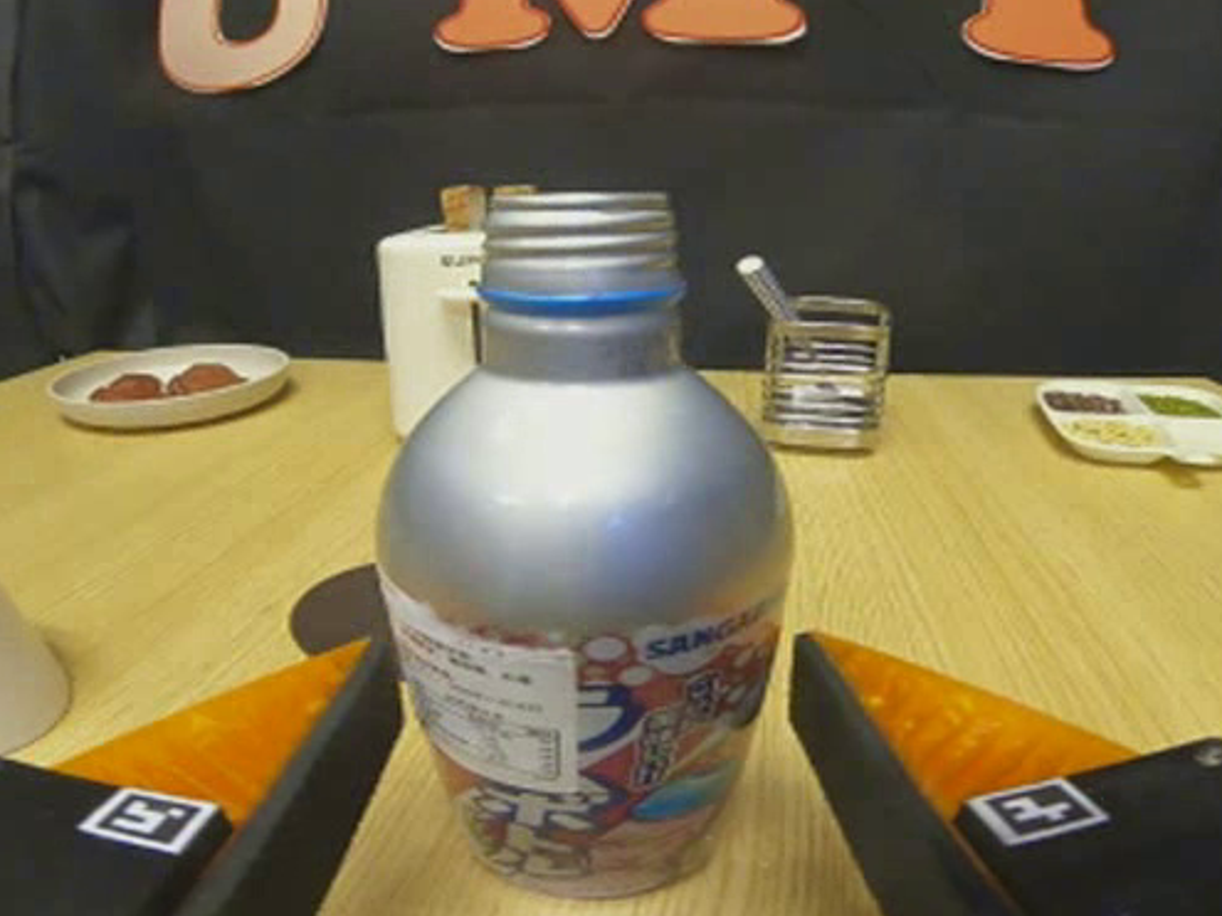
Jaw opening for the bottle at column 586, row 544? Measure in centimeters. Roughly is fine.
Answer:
7 centimeters
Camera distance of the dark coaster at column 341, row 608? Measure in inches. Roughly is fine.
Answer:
12 inches
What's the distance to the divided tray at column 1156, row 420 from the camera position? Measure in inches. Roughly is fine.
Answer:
19 inches
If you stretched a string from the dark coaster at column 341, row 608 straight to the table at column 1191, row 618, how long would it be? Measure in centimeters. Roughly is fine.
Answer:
36 centimeters
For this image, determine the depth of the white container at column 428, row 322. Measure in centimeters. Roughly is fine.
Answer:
50 centimeters
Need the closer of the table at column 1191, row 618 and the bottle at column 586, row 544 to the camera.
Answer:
The bottle
